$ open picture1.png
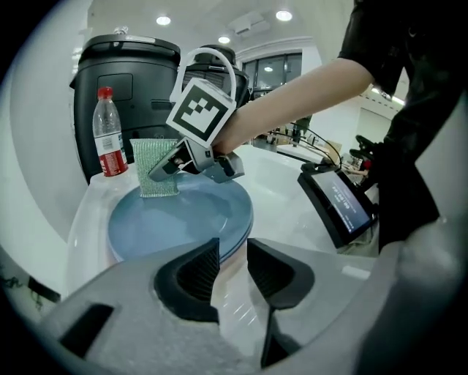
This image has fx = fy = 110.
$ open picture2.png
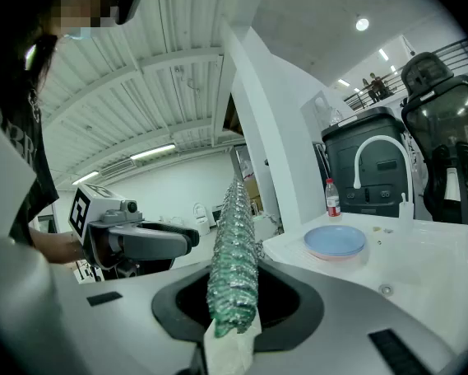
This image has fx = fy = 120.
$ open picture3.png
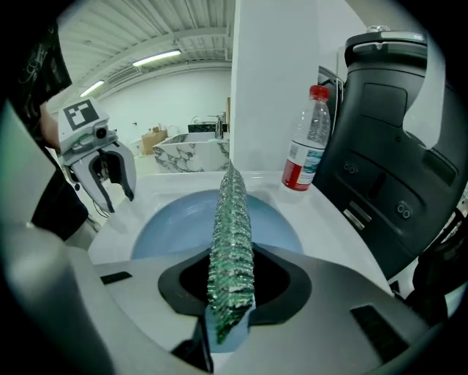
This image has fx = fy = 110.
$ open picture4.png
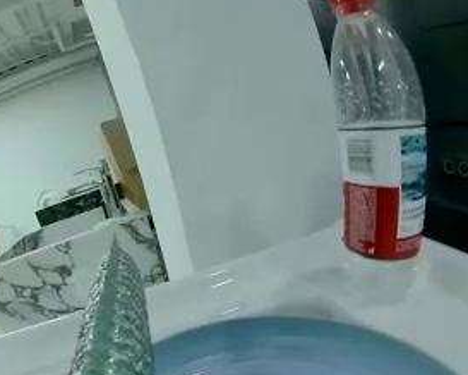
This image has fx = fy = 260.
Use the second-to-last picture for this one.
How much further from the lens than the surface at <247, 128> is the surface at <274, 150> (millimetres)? 46 mm farther.
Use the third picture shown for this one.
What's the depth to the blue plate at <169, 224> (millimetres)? I'd estimate 178 mm.
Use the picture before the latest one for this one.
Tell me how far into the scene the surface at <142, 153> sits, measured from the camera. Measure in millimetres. I'd say 3055 mm.
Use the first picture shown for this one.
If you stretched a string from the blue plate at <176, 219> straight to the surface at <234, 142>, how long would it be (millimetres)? ~164 mm
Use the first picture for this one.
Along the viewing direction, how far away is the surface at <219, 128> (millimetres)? Estimated at 131 mm.
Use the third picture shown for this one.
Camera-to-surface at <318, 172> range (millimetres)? About 462 mm.
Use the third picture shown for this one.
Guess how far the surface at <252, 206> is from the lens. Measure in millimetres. Around 224 mm.
